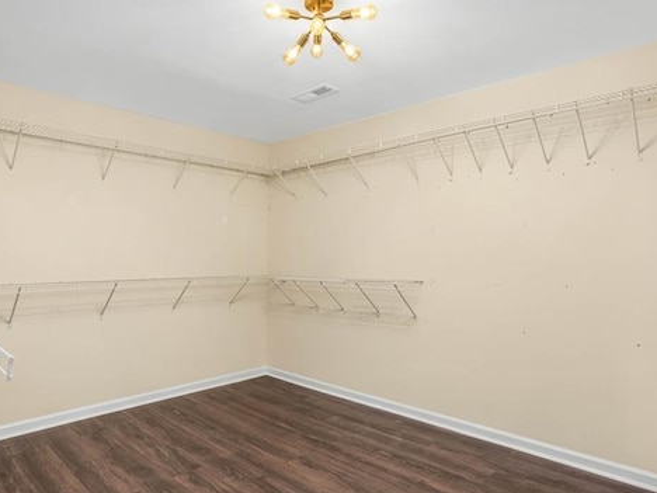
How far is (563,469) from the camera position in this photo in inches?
99.0

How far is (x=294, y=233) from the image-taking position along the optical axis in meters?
4.41

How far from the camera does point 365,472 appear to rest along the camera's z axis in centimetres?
250

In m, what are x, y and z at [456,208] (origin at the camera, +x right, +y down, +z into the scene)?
(0.94, -0.28, 3.17)

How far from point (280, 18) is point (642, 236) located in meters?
2.25

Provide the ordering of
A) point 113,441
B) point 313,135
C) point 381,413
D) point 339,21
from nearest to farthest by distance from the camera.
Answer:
point 339,21 < point 113,441 < point 381,413 < point 313,135

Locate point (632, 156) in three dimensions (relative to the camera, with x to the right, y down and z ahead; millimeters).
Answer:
(1710, -504, 2446)

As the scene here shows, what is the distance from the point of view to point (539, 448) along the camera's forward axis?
2.71 meters

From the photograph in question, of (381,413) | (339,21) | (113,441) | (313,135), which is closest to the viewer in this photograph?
(339,21)

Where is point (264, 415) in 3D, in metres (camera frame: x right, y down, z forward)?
(-0.50, 1.34, 3.41)

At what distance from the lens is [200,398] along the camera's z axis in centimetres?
378

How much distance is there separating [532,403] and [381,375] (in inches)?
47.7

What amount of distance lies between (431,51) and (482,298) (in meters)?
1.64

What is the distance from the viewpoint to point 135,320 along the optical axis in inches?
143

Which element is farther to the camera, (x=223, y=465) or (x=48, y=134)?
(x=48, y=134)

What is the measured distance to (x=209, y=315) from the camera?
163 inches

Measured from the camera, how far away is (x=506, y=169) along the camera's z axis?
294 cm

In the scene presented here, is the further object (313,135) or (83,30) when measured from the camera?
(313,135)

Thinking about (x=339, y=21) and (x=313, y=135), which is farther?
(x=313, y=135)

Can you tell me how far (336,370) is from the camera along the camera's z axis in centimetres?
395

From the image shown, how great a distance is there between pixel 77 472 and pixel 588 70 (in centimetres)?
383

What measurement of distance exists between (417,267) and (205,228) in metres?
2.04

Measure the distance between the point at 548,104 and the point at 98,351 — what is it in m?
3.71
